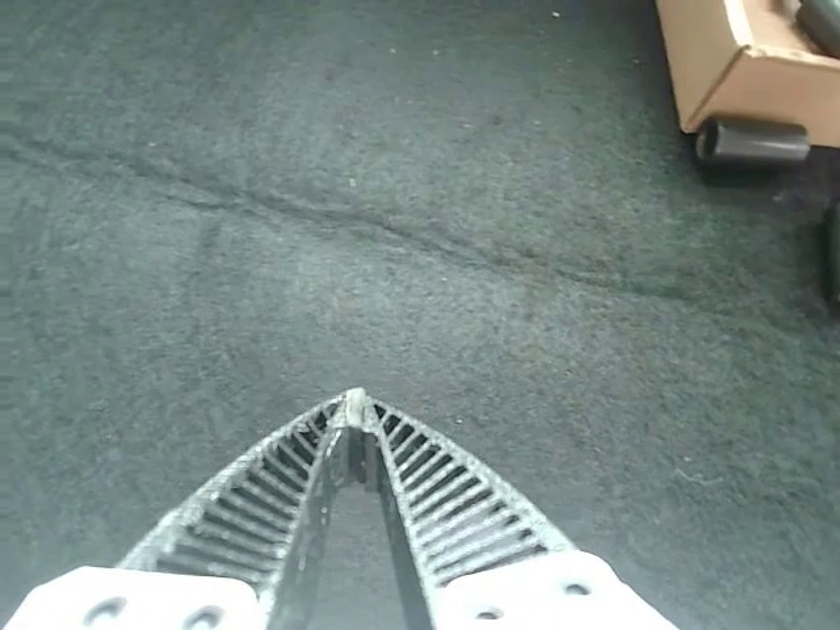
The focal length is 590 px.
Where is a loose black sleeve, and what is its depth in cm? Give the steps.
Pixel: (751, 139)
Edge pixels: (753, 120), (753, 167)
Size in the image = 167 - 120 = 47 px
Physical size ≈ 1.7 cm
Distance from the camera = focal length × physical size / size in the image = 590 × 1.7 / 47 = 21.3 cm
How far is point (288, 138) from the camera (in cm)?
20.9
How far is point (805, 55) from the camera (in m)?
0.194
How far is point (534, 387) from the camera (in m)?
0.181
